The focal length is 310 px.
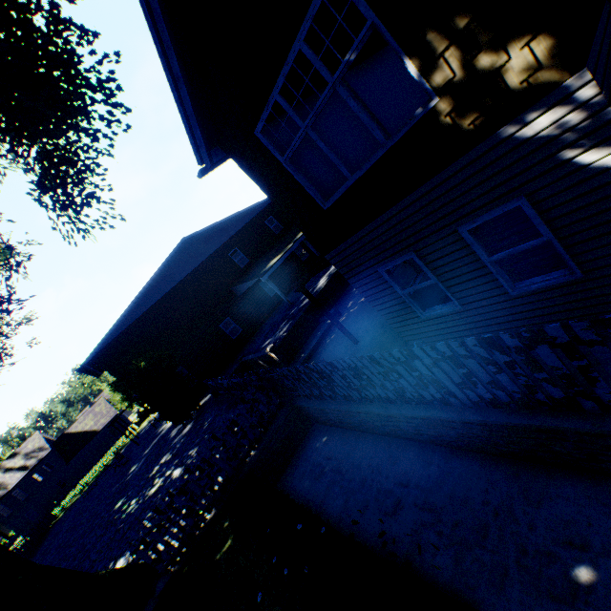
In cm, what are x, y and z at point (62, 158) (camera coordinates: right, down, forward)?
(-1052, -639, 1323)

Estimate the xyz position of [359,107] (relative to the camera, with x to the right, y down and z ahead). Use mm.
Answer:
(832, -3055, 4711)

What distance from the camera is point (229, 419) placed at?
8.33 meters

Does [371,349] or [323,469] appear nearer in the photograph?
[323,469]

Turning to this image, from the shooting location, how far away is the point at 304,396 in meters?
8.29

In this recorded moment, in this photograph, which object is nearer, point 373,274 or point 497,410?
point 497,410

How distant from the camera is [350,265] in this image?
23.9ft

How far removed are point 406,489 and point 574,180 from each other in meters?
5.25

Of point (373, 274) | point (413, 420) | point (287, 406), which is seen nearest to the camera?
point (413, 420)

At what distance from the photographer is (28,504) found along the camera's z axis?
160ft

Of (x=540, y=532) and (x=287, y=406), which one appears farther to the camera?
(x=287, y=406)

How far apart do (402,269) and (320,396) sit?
315 inches

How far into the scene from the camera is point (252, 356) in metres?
17.1

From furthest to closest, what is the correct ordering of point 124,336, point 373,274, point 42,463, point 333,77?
point 42,463 → point 124,336 → point 373,274 → point 333,77

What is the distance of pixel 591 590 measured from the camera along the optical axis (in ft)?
9.78

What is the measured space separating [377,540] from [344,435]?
2812 millimetres

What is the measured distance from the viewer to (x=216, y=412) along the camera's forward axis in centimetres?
1513

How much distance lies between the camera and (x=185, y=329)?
2255 cm

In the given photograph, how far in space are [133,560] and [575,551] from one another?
445 inches

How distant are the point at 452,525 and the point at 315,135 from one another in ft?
21.5

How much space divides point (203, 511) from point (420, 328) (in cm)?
700

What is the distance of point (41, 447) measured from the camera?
2057 inches

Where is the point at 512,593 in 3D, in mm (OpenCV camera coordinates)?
(2286, 3184, 3379)
